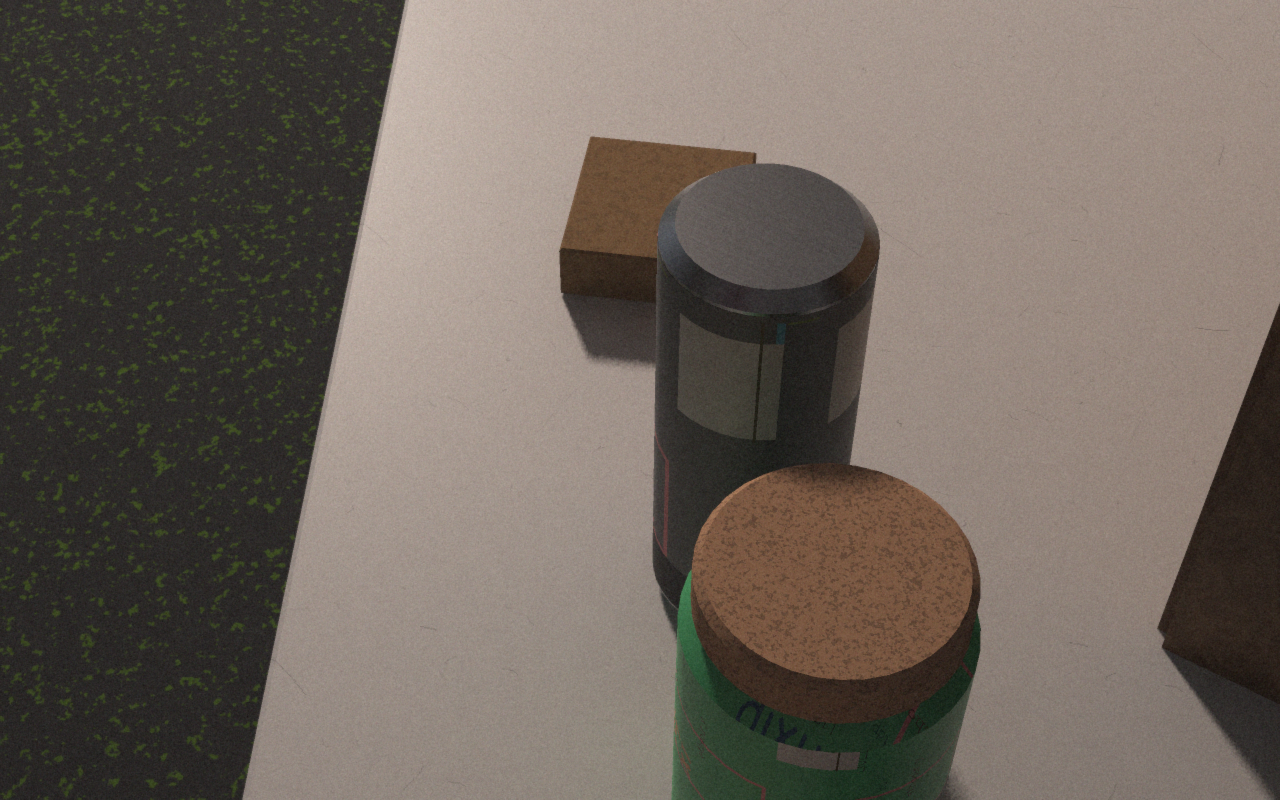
I need the actual distance from the can at pixel (753, 340) to the spot at (581, 145), not the on-screen one. Give it in meters. Roughly is fine.
Answer:
0.26 meters
What is the distance between the spot at (169, 470) and the spot at (670, 594), measured point to point (meters)? Roughly is fine.
Answer:
1.07 meters
Tell me the distance from the camera to the jar at pixel (824, 642). Give it in meters. Roughly is fine.
Answer:
0.36 meters
Does the spot at (581, 145) lie farther from the camera than the spot at (950, 596)? Return a boolean.
Answer:
True
